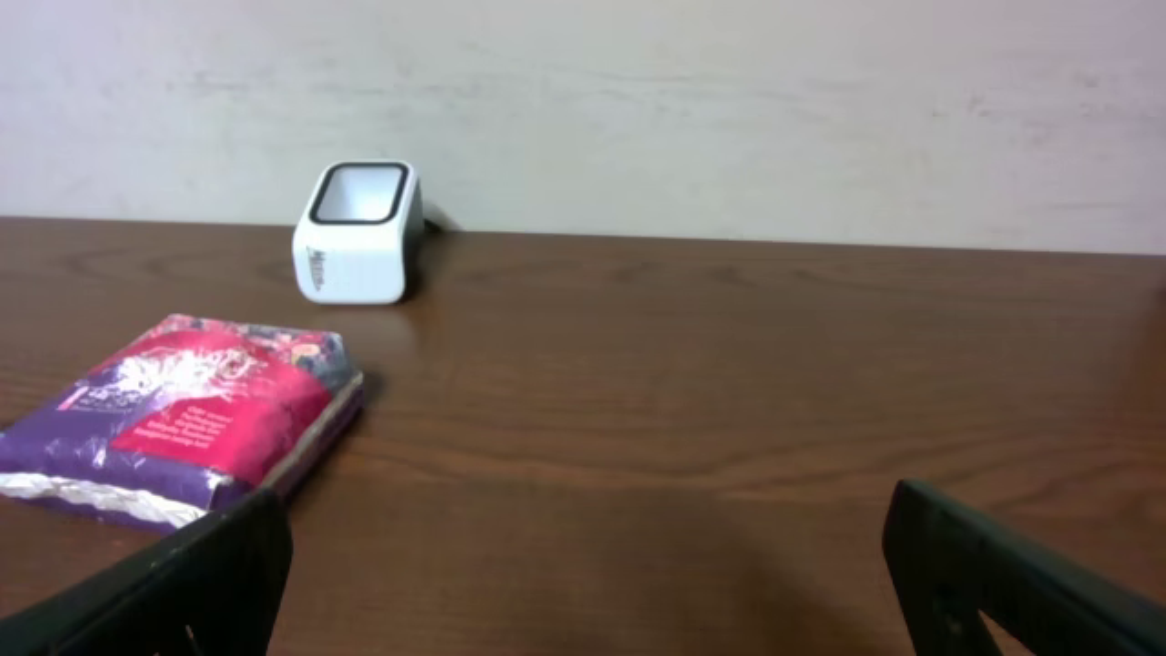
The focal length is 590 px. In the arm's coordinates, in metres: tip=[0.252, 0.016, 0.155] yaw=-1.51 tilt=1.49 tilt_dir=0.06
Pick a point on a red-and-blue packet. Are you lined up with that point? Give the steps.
Red-and-blue packet: at (204, 418)
Going straight down, the gripper lands: below the picture
Offset right in the picture ≈ -0.177 m
Offset up in the picture ≈ 0.152 m
Picture right, in the arm's axes = (cos(yaw), sin(yaw)) = (cos(-1.51), sin(-1.51)) = (0.061, -0.998)
Picture up, in the arm's axes = (-sin(yaw), cos(yaw)) = (0.998, 0.061)
Move = offset right × picture right + offset up × picture up = -0.177 × (0.061, -0.998) + 0.152 × (0.998, 0.061) = (0.141, 0.186) m
New position = tip + move = (0.252, 0.016) + (0.141, 0.186) = (0.393, 0.202) m
Length of the move = √(0.141² + 0.186²) = 0.233 m
Lined up (within 0.02 m)? 0.233 ≥ 0.02, so no
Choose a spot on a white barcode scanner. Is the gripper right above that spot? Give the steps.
White barcode scanner: at (361, 221)
Going straight down, the gripper lands: below the picture
Offset right in the picture ≈ -0.174 m
Offset up in the picture ≈ 0.378 m
Picture right, in the arm's axes = (cos(yaw), sin(yaw)) = (cos(-1.51), sin(-1.51)) = (0.061, -0.998)
Picture up, in the arm's axes = (-sin(yaw), cos(yaw)) = (0.998, 0.061)
Move = offset right × picture right + offset up × picture up = -0.174 × (0.061, -0.998) + 0.378 × (0.998, 0.061) = (0.367, 0.197) m
New position = tip + move = (0.252, 0.016) + (0.367, 0.197) = (0.619, 0.213) m
Length of the move = √(0.367² + 0.197²) = 0.417 m
Lined up (within 0.02 m)? 0.417 ≥ 0.02, so no
